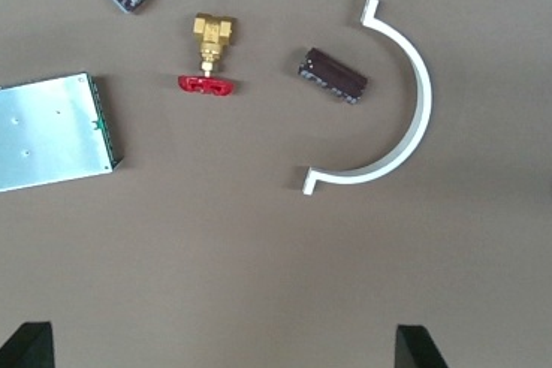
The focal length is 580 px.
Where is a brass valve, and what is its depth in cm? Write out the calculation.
Position in the image: (214, 30)
Endpoints: (203, 74), (214, 17)
Apparent span = √((214 − 203)² + (74 − 17)²) = 58 px
Actual span ≈ 5.4 cm
Depth = focal length × actual span / apparent span = 580 × 5.4 / 58 = 54.0 cm
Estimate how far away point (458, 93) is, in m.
0.57
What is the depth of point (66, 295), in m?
0.64
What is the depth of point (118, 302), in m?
0.64
